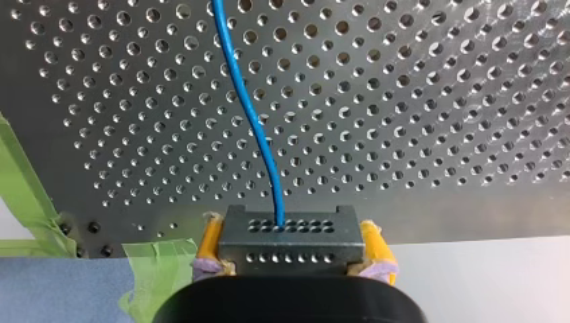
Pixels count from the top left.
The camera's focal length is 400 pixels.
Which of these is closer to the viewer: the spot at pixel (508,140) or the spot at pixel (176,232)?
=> the spot at pixel (508,140)
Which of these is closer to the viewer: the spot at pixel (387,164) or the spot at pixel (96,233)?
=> the spot at pixel (387,164)
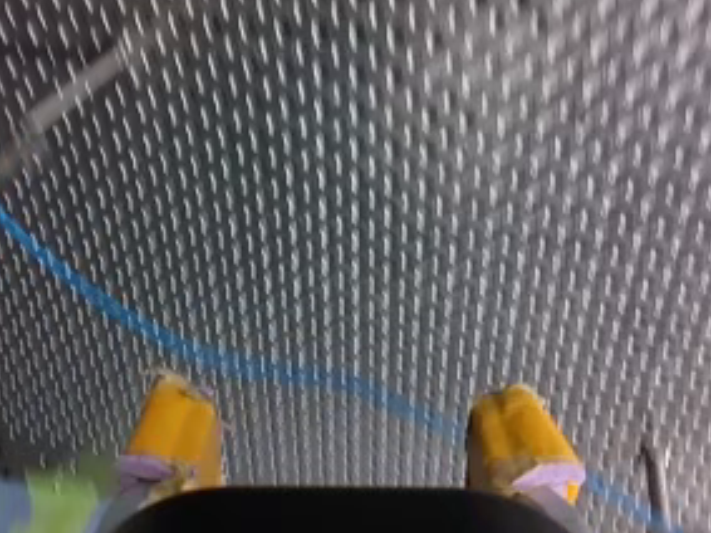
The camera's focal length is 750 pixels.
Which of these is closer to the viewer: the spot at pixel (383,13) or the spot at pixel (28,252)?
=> the spot at pixel (383,13)
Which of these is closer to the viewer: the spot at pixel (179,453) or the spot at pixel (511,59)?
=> the spot at pixel (179,453)
